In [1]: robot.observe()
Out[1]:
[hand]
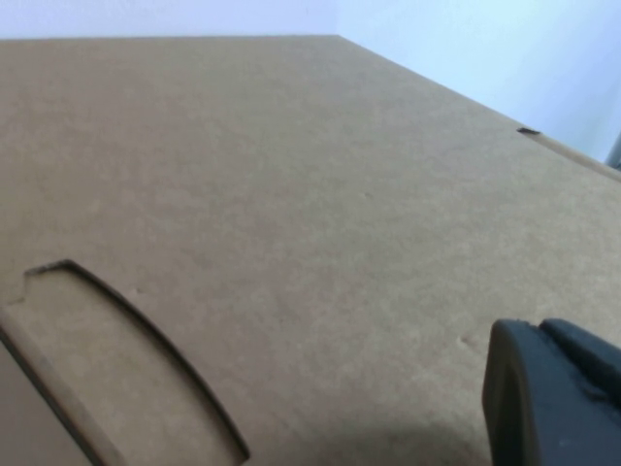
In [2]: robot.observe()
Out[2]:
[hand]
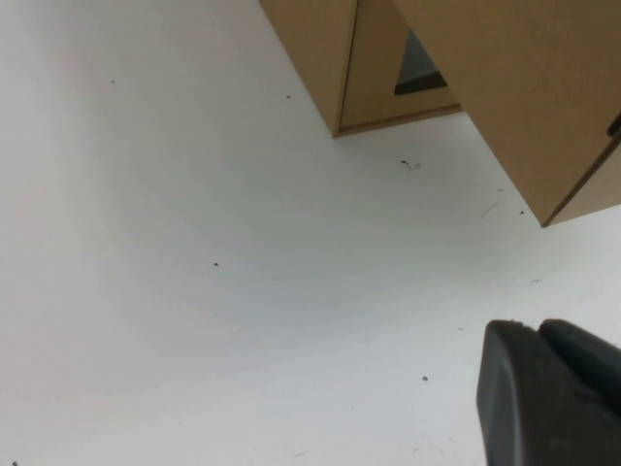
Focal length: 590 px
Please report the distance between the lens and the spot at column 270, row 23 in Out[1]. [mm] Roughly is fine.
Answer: 457mm.
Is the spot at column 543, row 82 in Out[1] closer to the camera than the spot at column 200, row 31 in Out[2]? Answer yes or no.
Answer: No.
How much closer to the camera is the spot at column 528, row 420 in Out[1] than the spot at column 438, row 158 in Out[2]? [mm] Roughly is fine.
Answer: 410mm.
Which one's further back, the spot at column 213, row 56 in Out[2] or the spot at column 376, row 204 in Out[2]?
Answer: The spot at column 213, row 56 in Out[2].
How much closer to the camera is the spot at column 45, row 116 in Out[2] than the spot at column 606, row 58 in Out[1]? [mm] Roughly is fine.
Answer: 342mm.
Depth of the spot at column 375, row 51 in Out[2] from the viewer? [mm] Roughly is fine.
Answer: 429mm.
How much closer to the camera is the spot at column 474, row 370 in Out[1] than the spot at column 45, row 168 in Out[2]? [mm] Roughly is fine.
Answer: 308mm.
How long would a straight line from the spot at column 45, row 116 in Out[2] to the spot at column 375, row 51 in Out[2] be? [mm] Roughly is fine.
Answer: 290mm.
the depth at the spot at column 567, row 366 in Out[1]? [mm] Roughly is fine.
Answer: 93mm.
